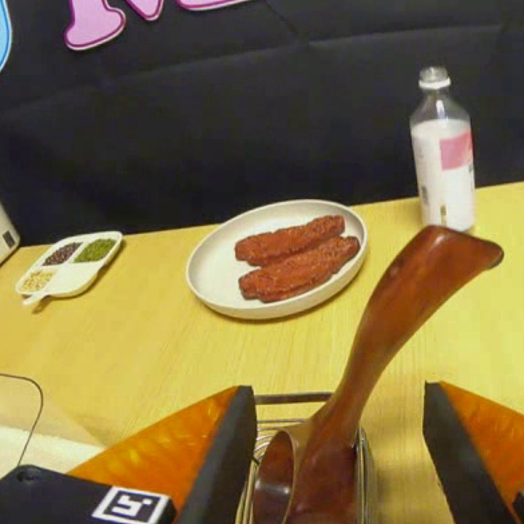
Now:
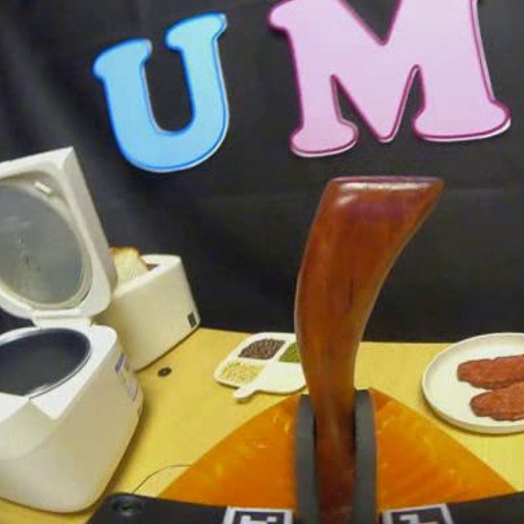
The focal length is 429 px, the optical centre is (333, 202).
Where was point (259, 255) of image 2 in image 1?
[60, 158]
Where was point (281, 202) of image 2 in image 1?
[68, 100]
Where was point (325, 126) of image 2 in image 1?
[94, 17]
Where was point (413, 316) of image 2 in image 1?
[215, 202]
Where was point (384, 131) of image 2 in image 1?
[149, 10]
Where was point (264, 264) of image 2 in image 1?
[64, 165]
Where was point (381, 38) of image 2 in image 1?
out of view
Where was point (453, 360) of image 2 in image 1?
[231, 237]
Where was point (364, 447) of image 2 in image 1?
on the gripper
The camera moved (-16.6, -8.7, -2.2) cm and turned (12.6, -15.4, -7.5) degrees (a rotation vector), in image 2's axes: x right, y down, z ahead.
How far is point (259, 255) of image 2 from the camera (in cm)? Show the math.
In image 1: (60, 158)
Lens distortion: too large to triangulate
Estimated depth ~ 80.1 cm
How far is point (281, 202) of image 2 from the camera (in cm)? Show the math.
In image 1: (68, 100)
Lens distortion: too large to triangulate
Estimated depth ~ 76.1 cm
